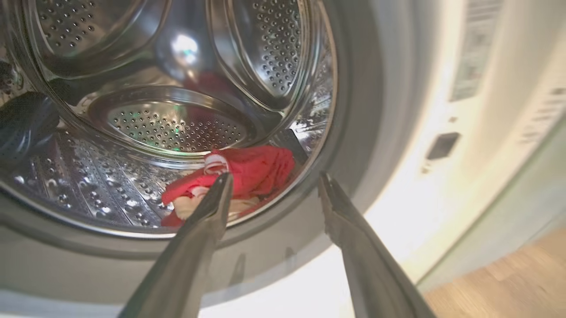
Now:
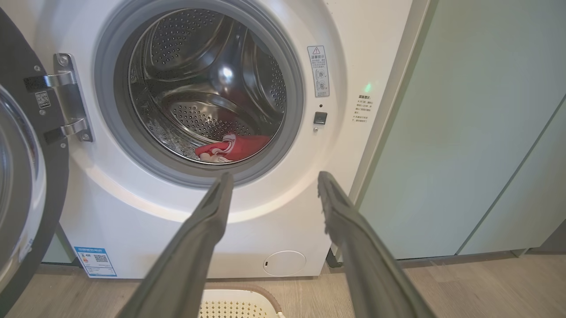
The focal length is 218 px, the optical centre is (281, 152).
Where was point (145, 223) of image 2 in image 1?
out of view
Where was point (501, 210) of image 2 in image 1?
out of view
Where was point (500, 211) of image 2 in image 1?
out of view
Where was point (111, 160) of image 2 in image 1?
out of view
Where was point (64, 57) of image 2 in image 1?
out of view
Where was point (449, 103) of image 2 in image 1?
out of view
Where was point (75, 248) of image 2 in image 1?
out of view
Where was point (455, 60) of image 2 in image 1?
out of view
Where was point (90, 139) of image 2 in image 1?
out of view
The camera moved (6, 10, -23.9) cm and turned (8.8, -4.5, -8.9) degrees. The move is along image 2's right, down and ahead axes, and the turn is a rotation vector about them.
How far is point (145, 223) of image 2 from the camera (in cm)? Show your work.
In image 1: out of view, so can't triangulate
Estimated depth ~ 44.1 cm
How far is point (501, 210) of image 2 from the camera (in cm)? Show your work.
In image 1: out of view, so can't triangulate
Estimated depth ~ 58.5 cm
